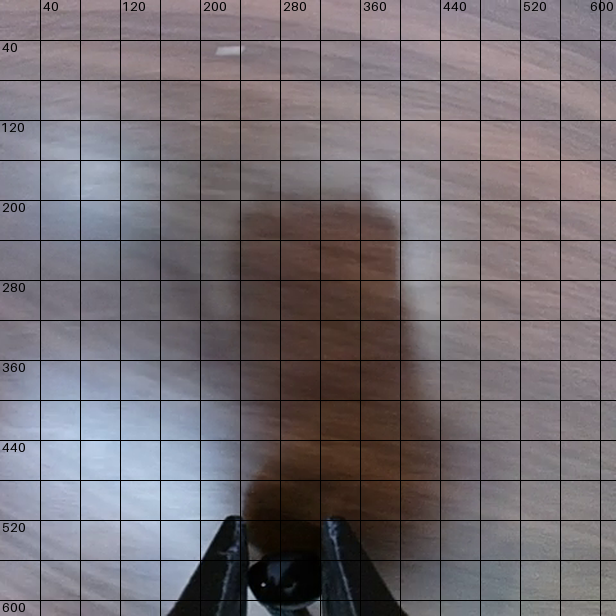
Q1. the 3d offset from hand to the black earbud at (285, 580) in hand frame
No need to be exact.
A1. 0 cm right, 0 cm down and 1 cm back.

